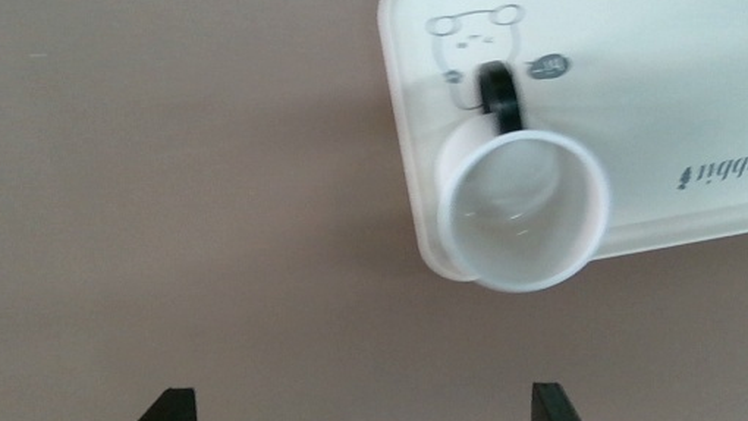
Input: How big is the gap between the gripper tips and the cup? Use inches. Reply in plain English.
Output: That's about 10.3 in.
